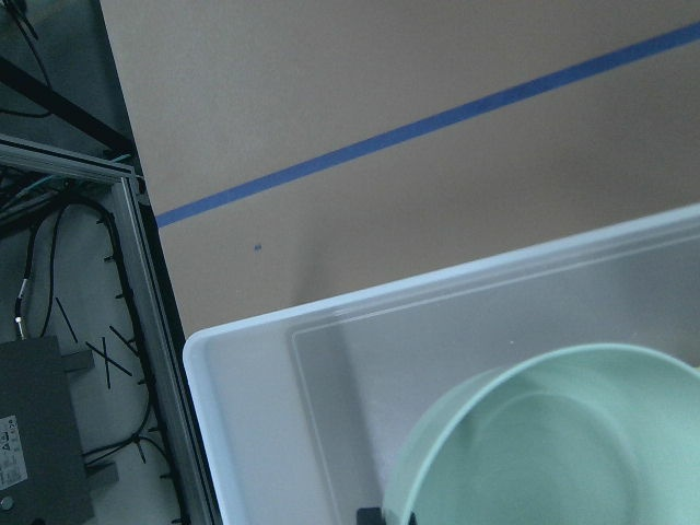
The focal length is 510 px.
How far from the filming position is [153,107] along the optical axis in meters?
0.395

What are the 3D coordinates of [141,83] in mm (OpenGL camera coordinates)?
(-164, 142, -398)

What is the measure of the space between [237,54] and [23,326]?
132.1 centimetres

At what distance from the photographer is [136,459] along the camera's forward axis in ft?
4.198

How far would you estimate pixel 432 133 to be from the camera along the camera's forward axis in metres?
0.330

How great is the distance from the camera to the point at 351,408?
1.130 feet

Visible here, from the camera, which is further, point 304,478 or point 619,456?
point 304,478

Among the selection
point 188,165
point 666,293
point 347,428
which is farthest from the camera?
point 188,165

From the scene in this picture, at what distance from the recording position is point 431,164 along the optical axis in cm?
33.1

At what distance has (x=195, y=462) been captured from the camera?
1.219 metres

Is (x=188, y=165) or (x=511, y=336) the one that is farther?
(x=188, y=165)

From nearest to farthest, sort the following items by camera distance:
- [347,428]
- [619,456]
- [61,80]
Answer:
[619,456], [347,428], [61,80]

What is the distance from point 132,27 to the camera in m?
0.400

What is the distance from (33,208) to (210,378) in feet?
4.392

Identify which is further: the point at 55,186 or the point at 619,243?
the point at 55,186

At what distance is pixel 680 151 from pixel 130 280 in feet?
4.045

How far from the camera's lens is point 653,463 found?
0.210 meters

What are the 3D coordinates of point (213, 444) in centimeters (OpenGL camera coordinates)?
(-7.2, -9.5, -27.0)

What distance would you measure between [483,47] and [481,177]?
0.269ft

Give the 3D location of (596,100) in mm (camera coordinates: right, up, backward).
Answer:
(146, 98, -301)

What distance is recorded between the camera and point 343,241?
0.349m

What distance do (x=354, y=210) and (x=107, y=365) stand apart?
1.176 m

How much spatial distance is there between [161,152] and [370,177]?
6.66 inches
